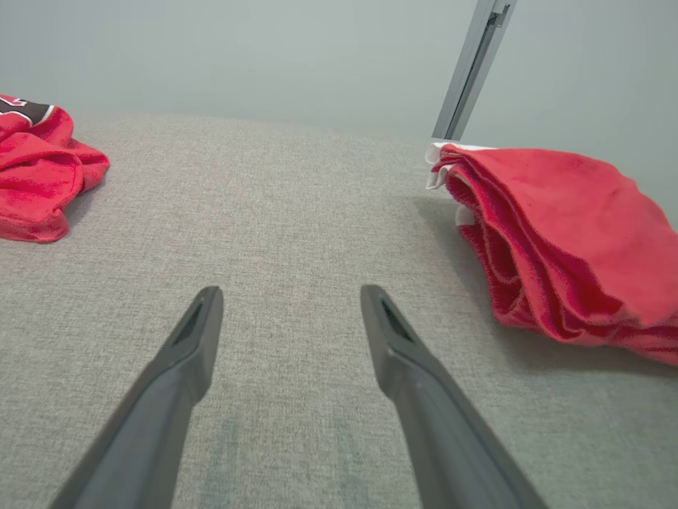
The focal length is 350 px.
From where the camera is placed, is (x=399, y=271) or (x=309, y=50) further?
(x=309, y=50)

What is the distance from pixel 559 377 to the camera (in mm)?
183

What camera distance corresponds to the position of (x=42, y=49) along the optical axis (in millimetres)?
562

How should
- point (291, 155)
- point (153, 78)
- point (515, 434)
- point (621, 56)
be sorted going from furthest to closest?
point (621, 56)
point (153, 78)
point (291, 155)
point (515, 434)

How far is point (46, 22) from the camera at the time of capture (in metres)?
0.54

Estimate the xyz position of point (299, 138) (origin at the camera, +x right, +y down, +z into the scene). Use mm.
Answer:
(-42, -121, 368)

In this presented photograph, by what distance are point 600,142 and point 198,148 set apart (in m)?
0.85

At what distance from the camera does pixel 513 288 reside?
200 mm

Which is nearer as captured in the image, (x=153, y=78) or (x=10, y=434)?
(x=10, y=434)

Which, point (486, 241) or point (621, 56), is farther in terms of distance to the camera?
point (621, 56)

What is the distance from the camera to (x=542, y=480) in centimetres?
14.6

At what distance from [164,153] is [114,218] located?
4.22 inches

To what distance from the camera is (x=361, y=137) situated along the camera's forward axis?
0.40m

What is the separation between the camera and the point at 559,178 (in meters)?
0.23

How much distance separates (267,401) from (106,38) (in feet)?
2.36

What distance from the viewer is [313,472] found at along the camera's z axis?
0.13 meters

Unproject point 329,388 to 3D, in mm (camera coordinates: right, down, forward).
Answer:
(-4, 61, 157)

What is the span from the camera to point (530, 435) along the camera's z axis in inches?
6.27

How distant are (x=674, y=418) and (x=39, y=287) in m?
0.34

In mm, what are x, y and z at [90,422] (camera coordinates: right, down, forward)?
(-102, 69, 127)

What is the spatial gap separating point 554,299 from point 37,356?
23.6 centimetres

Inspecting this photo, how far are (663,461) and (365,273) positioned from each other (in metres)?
0.17

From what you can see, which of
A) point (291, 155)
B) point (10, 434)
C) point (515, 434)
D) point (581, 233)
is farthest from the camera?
point (291, 155)
